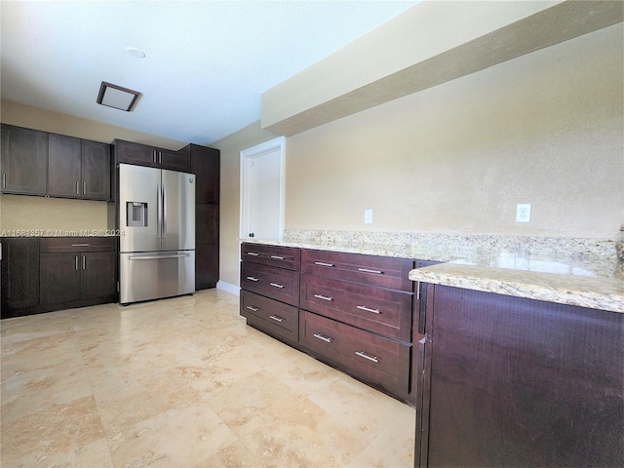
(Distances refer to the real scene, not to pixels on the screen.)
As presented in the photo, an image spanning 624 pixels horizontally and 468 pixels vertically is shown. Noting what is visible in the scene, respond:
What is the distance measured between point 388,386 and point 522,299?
49.5 inches

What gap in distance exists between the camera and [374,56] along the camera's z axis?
1.88 meters

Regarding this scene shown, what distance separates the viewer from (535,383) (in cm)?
64

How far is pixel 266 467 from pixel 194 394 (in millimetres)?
737

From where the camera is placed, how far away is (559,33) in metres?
1.39

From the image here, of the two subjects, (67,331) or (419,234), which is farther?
(67,331)

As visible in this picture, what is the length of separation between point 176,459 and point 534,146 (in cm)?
254

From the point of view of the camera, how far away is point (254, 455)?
1.21 metres

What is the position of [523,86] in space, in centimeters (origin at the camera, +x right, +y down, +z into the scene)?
(130, -91, 158)

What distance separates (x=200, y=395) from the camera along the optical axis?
1632 mm

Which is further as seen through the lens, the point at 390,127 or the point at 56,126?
the point at 56,126

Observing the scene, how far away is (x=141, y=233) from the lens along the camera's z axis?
3.48 metres

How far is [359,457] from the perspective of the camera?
1211mm

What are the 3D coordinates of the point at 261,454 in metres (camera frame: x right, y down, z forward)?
(-0.24, 1.05, 1.22)

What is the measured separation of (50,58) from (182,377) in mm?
3034

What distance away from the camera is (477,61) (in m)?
1.64

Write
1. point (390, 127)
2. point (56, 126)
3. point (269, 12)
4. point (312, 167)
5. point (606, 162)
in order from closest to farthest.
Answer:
point (606, 162) → point (269, 12) → point (390, 127) → point (312, 167) → point (56, 126)

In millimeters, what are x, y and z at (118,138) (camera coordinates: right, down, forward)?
(-2823, -1386, 3742)

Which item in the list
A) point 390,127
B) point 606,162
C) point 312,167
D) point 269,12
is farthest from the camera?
point 312,167

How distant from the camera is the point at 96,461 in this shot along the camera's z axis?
1.16 m

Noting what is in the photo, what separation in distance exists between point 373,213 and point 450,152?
0.75 meters

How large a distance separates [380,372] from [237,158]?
11.7ft

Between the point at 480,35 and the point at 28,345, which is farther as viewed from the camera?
the point at 28,345
